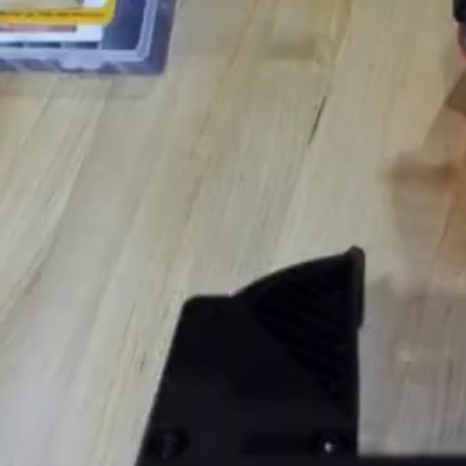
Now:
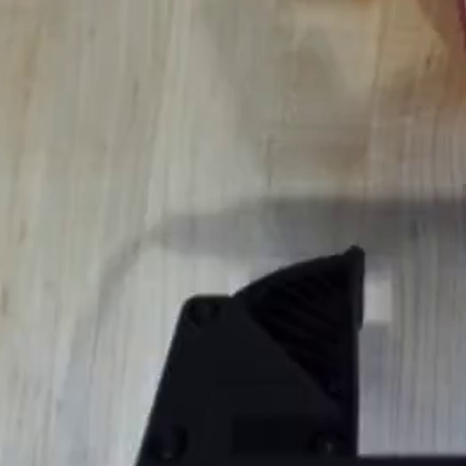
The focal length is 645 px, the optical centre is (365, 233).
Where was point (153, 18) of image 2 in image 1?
[285, 175]
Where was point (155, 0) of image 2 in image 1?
[289, 162]
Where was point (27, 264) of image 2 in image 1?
[163, 340]
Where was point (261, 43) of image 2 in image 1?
[359, 205]
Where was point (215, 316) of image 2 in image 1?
on the gripper
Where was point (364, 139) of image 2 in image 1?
[424, 289]
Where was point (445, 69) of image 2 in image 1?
out of view
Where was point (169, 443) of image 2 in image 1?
on the gripper
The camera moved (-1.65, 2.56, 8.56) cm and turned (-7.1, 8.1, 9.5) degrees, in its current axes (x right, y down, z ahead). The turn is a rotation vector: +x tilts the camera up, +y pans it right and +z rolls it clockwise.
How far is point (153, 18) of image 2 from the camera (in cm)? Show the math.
Same point in image 1: (285, 175)
Lens distortion: small
Without the rotation = (285, 175) rotated by (7.1, -8.1, -9.5) degrees = (172, 113)
Parallax in y = 113 - 18 = 95 px
Pixels from centre = 113 - 233 = -120 px
Depth = (focal length · move down - pixels from centre · move ahead) / parallax = (645 · 2.56 - (-120) · 8.56) / 95 = (1651.2 - (-1027.2)) / 95 = 2678.4 / 95 = 28.2 cm
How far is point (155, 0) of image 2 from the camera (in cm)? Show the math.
Same point in image 1: (289, 162)
Lens distortion: small
Without the rotation = (289, 162) rotated by (7.1, -8.1, -9.5) degrees = (174, 99)
Parallax in y = 99 - 0 = 99 px
Pixels from centre = 99 - 233 = -134 px
Depth = (focal length · move down - pixels from centre · move ahead) / parallax = (645 · 2.56 - (-134) · 8.56) / 99 = (1651.2 - (-1147.04)) / 99 = 2798.24 / 99 = 28.3 cm
